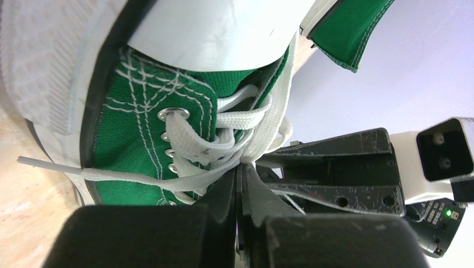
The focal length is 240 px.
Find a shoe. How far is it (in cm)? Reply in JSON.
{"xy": [147, 125], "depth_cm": 7.6}
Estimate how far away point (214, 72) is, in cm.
6.5
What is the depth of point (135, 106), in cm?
6.5
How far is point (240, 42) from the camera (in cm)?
6.1
